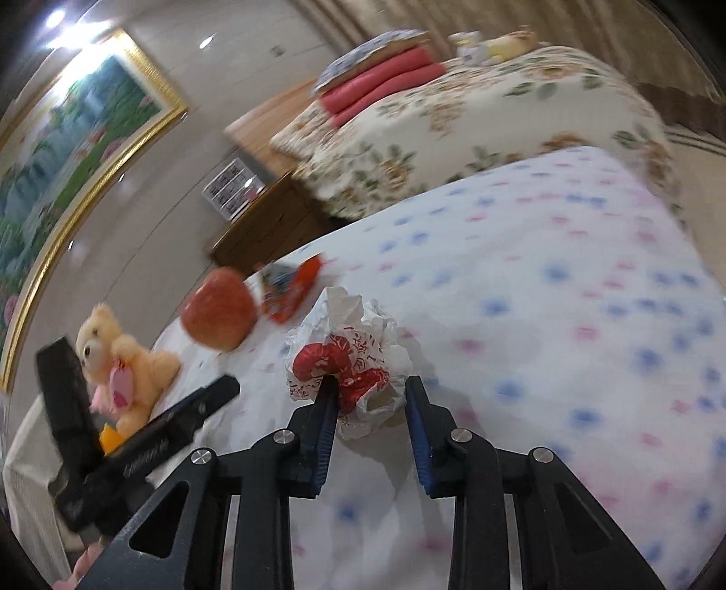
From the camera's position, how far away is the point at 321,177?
1.142 meters

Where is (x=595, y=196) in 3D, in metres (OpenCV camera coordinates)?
(0.155, -0.079, 0.132)

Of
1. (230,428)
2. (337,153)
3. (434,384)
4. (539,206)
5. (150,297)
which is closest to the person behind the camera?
(434,384)

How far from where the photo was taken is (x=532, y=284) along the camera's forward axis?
131 millimetres

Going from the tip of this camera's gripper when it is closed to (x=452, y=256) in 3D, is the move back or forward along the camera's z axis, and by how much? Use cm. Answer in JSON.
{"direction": "forward", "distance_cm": 5.1}

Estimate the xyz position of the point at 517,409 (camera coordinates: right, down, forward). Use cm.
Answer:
(6.2, 4.1, 10.0)

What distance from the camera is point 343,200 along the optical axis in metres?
1.173

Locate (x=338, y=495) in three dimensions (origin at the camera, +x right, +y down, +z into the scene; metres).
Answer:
(-0.015, 0.093, 0.119)

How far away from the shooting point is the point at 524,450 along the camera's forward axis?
87mm

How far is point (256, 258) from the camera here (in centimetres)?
116.8

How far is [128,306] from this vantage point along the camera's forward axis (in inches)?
42.82

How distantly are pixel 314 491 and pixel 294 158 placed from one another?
1.578 metres

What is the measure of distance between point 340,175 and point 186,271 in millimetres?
962

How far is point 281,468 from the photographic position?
65mm

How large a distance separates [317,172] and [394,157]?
0.432 metres

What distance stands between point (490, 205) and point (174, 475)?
0.239 metres

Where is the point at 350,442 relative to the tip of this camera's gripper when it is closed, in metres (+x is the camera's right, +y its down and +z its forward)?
(-0.011, 0.033, 0.007)

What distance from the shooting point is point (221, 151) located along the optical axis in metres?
1.226

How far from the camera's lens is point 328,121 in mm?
1263

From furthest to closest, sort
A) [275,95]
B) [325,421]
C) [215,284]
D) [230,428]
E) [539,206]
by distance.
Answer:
[275,95] → [215,284] → [230,428] → [539,206] → [325,421]

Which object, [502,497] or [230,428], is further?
[230,428]

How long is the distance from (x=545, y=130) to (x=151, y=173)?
1704mm

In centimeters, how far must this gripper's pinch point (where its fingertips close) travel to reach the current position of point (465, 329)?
5.7

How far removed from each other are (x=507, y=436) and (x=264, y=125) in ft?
5.608

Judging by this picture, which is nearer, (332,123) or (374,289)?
(374,289)

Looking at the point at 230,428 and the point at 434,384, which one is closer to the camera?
the point at 434,384

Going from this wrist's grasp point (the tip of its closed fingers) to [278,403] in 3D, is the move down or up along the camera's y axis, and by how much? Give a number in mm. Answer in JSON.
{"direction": "down", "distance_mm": 31}
